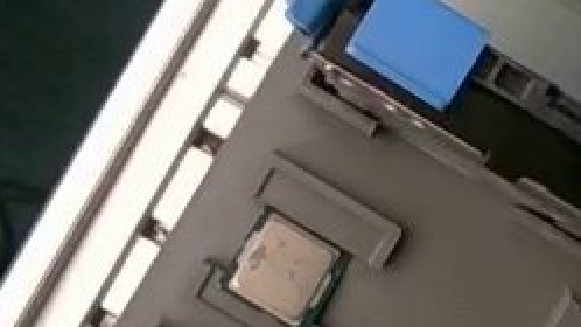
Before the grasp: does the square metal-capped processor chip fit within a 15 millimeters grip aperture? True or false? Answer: False.
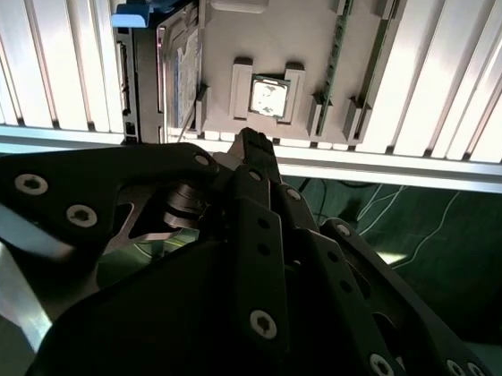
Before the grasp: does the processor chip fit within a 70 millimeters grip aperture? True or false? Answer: True.
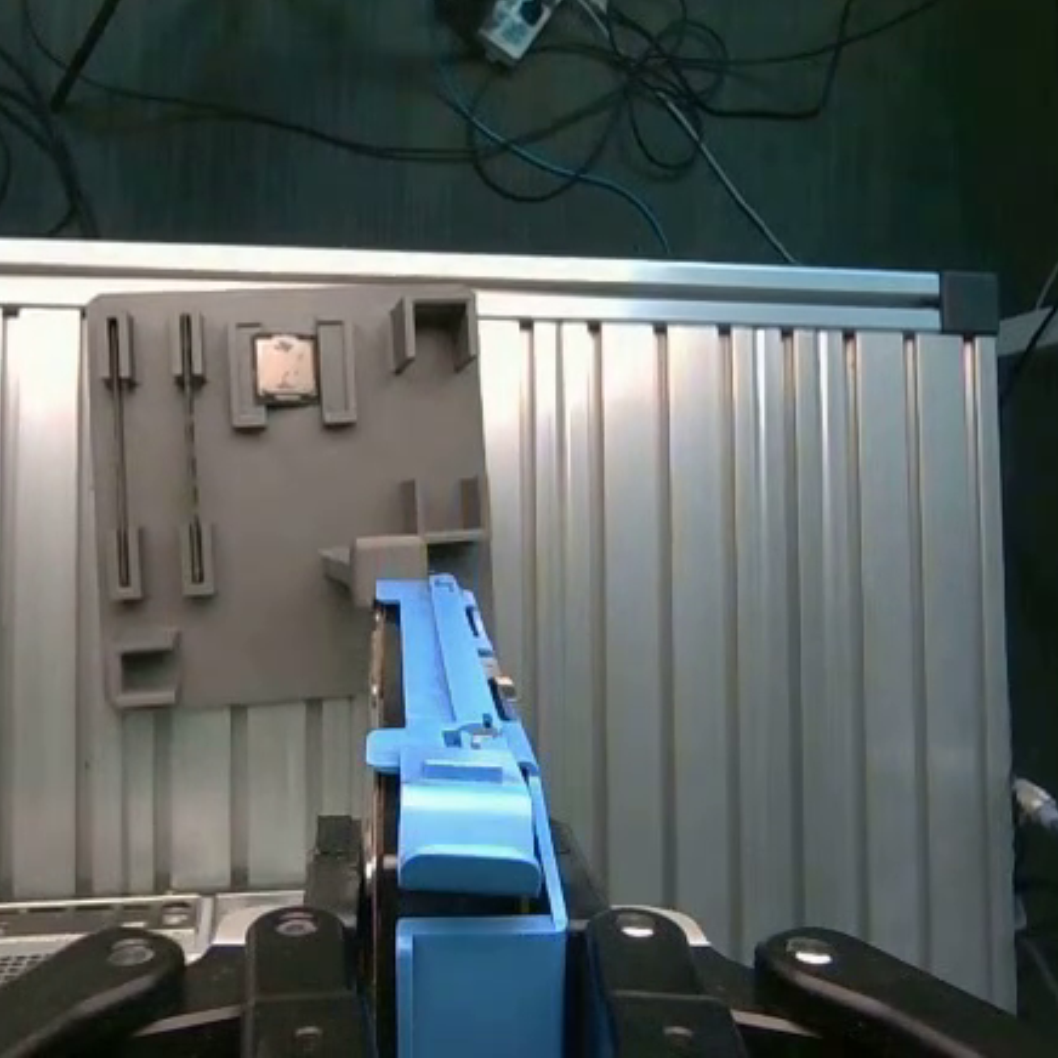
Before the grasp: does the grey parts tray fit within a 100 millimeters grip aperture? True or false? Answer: False.
